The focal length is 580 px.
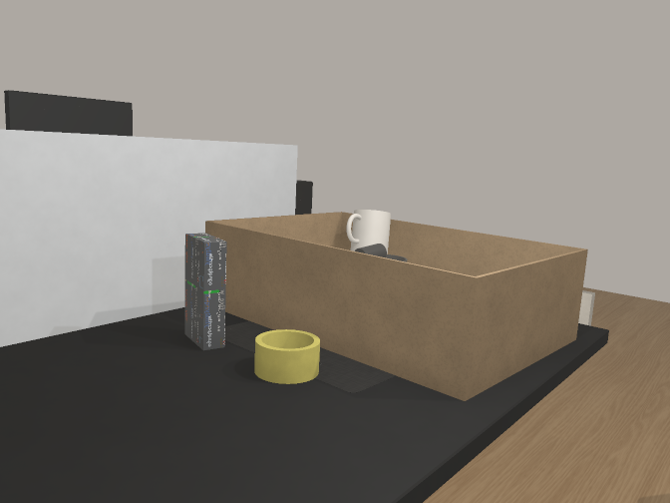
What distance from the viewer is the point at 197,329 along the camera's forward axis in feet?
3.042

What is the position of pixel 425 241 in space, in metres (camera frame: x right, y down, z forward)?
(0.198, -0.023, 1.266)

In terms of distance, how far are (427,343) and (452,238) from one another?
45.6cm

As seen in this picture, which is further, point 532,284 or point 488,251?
point 488,251

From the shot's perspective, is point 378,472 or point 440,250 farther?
point 440,250

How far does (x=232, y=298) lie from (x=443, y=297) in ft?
1.549

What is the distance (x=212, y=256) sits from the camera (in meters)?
0.892

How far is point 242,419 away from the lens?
0.693m

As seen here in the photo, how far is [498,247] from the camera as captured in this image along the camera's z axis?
1148 mm

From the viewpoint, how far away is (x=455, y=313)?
77.2cm

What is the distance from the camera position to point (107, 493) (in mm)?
537

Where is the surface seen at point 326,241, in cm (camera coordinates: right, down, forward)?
(-2.0, -2.5, 140.1)

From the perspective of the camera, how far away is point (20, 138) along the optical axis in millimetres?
1055

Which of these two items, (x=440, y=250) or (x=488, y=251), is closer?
(x=488, y=251)

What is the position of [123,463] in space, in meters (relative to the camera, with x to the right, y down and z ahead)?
(-0.215, 0.215, 0.587)

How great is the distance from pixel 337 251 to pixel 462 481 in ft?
4.757

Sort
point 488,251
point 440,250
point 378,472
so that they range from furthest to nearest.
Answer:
1. point 440,250
2. point 488,251
3. point 378,472

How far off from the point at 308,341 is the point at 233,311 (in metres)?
0.289

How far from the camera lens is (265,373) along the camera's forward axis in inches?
31.80

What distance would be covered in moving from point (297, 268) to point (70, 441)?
0.450 m

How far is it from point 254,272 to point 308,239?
32.0cm

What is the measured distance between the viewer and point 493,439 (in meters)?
0.725

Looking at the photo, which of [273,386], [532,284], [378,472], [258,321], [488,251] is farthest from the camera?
[488,251]
